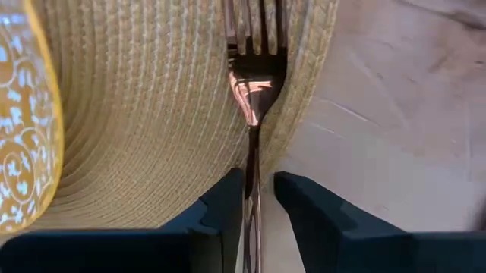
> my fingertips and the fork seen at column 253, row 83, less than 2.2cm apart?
no
